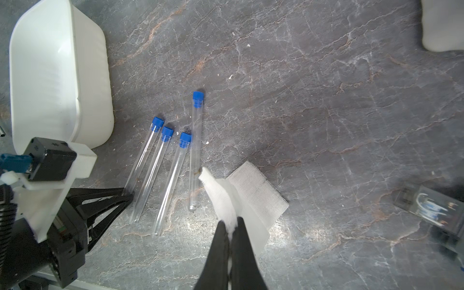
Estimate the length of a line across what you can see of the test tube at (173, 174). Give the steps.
Real size ≈ 16.0 cm
Edges: (155, 235), (187, 133)
Size in pixels = √((187 - 155)² + (235 - 133)²) = 107 px
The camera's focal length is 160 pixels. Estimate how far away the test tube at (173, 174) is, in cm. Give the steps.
Distance = focal length × real size / size in pixels = 160 × 16.0 / 107 = 23.9 cm
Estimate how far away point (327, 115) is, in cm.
19.6
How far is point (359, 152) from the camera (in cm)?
18.5
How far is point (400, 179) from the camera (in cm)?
17.2
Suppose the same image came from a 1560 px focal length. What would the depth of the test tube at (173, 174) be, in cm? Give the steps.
Distance = focal length × real size / size in pixels = 1560 × 16.0 / 107 = 233.3 cm
